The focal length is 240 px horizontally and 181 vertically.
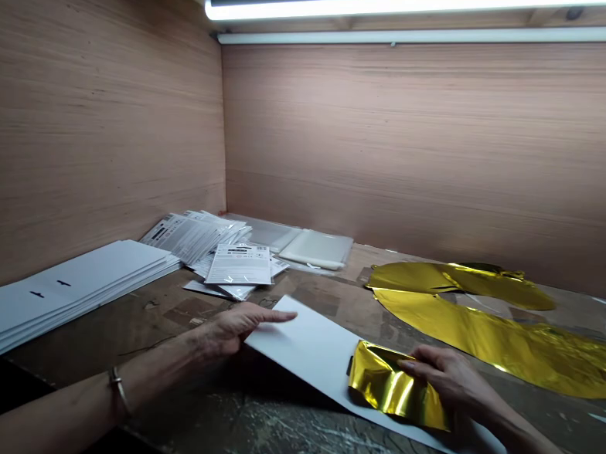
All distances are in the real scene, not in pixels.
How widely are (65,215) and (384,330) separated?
58.5cm

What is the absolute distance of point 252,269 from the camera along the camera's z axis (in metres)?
0.488

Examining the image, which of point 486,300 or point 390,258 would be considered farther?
point 390,258

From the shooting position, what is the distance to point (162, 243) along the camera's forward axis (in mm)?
535

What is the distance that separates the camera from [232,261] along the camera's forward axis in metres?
0.503

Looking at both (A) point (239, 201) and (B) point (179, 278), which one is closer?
(B) point (179, 278)

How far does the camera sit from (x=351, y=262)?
1.952ft

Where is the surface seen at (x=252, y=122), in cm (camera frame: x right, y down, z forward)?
(-12.9, -35.2, 62.9)

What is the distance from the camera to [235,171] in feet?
2.411

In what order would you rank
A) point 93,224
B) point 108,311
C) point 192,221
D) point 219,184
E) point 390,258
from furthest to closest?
point 219,184
point 390,258
point 192,221
point 93,224
point 108,311

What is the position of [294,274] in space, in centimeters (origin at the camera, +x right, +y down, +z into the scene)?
(-1.9, 13.6, 52.2)

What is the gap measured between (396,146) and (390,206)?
0.602 ft

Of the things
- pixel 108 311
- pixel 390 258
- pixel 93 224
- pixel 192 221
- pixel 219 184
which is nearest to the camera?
pixel 108 311

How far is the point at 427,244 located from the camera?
2.094 ft

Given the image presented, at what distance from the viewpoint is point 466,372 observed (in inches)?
10.19

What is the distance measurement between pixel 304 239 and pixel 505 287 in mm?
504

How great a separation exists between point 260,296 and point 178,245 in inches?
9.37

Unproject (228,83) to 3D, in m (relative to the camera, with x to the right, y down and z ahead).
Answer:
(-0.182, -0.461, 0.600)

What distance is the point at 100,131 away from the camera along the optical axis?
1.333 feet

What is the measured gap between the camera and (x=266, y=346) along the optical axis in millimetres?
283

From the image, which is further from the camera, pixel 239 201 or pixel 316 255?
pixel 239 201

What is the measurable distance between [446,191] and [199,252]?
0.583m

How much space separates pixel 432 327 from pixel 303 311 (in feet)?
0.753
